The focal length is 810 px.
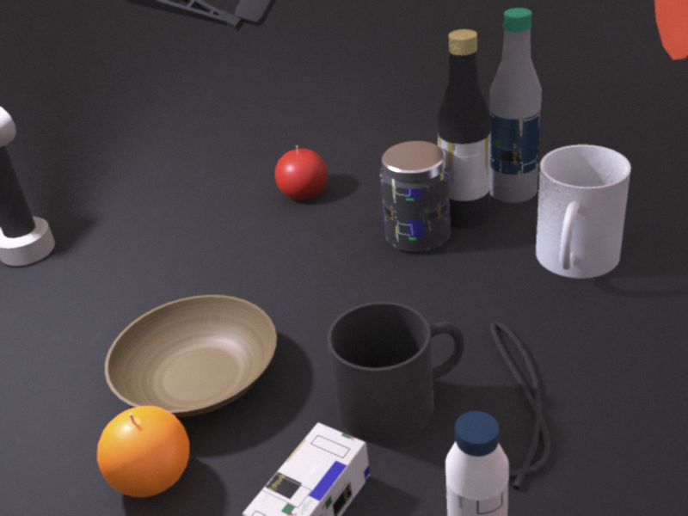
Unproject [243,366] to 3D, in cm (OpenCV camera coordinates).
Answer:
(-10.0, 10.9, 81.7)

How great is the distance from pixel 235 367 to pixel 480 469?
1.073 feet

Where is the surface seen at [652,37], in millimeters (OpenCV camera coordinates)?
(527, -377, 1392)

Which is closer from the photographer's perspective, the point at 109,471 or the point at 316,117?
the point at 109,471

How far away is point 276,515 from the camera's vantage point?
0.62 meters

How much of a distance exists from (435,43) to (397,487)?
980 millimetres

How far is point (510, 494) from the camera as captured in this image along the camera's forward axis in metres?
0.67

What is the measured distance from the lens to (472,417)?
0.57 meters

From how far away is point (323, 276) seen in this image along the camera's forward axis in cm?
93.4

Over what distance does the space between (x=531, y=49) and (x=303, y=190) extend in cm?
58.7

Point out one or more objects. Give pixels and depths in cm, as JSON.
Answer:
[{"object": "bottle", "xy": [476, 469], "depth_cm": 56.5}, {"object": "jar", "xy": [415, 196], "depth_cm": 90.0}]

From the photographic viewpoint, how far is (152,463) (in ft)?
2.18

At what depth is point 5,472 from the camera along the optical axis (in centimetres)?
74.1

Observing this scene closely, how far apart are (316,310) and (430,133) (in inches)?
16.37

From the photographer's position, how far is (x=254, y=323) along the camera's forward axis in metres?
0.84

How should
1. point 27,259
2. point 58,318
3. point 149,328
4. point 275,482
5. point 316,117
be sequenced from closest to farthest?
point 275,482, point 149,328, point 58,318, point 27,259, point 316,117

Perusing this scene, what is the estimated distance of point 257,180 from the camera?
1.13 m

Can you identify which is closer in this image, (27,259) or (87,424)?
(87,424)
